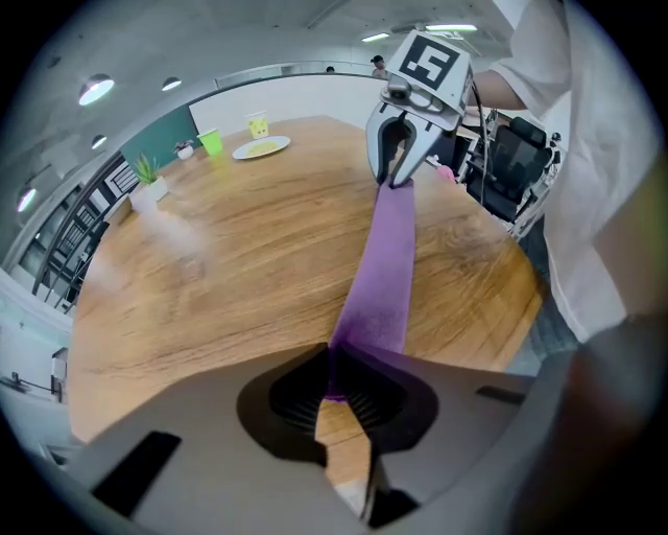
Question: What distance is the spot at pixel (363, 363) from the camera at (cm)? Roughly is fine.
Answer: It's roughly 7 centimetres from the lens.

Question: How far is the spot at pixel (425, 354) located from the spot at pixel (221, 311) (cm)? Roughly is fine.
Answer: Approximately 18 centimetres.

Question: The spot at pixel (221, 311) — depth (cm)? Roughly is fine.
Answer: I'd estimate 13 centimetres.

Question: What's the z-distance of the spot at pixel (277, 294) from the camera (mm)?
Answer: The spot at pixel (277, 294) sits about 137 millimetres away.

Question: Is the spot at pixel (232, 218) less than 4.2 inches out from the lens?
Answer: No.

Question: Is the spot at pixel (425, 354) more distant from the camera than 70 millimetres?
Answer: Yes.

